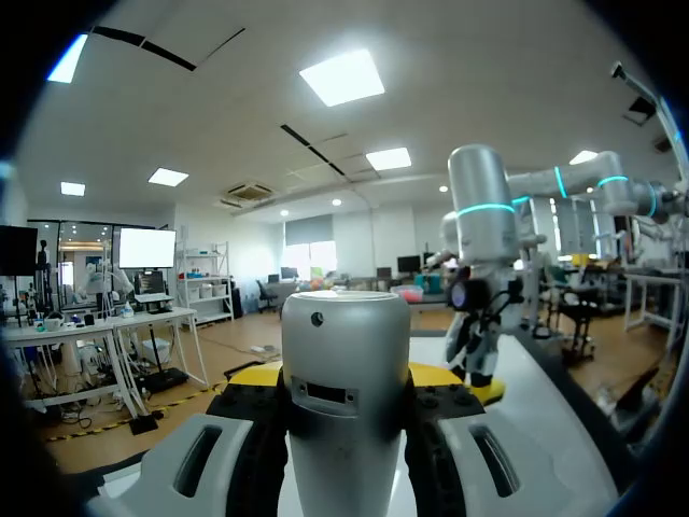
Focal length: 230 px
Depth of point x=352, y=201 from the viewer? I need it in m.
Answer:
approximately 5.01 metres
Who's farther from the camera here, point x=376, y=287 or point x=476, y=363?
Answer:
point x=376, y=287
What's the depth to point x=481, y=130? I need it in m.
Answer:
approximately 2.18 metres
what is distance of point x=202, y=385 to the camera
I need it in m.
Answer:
approximately 1.62 metres
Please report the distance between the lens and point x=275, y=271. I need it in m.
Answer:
approximately 6.39 metres
